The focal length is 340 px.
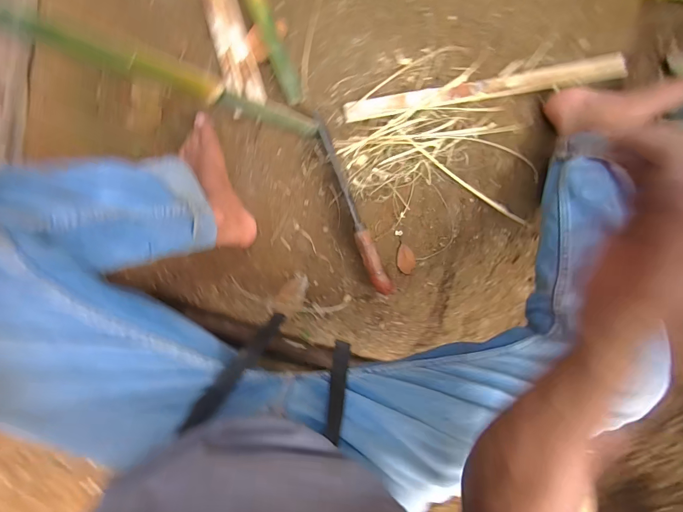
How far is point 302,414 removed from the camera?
366 mm

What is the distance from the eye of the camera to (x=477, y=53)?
1.957 ft

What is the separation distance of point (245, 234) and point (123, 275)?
0.866ft

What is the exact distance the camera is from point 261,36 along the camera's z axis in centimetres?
59.5

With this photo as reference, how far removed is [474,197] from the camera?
618 mm

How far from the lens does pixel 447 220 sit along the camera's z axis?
624 millimetres

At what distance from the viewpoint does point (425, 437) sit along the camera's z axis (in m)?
0.397

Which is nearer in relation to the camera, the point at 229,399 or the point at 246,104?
the point at 229,399

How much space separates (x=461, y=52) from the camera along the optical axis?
59.7 cm

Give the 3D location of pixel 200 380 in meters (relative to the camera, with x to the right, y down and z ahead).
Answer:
(-0.153, 0.134, 0.364)

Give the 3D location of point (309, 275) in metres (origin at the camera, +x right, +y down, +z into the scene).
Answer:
(-0.061, 0.038, 0.655)

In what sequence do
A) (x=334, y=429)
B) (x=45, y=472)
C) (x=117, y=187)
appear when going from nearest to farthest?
1. (x=334, y=429)
2. (x=117, y=187)
3. (x=45, y=472)

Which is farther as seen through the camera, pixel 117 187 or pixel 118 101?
pixel 118 101

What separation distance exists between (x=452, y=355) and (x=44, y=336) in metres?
0.426

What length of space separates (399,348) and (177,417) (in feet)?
1.413

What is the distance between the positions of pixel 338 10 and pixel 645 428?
105.5 cm

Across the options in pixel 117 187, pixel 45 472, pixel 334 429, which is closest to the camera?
pixel 334 429

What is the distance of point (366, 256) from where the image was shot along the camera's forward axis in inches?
22.93

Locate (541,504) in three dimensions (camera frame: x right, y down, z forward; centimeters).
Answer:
(15.6, 19.4, 26.5)

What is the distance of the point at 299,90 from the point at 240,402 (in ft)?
1.703

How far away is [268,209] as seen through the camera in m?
0.641

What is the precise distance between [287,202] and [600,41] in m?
0.628

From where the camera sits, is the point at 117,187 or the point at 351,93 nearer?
the point at 117,187
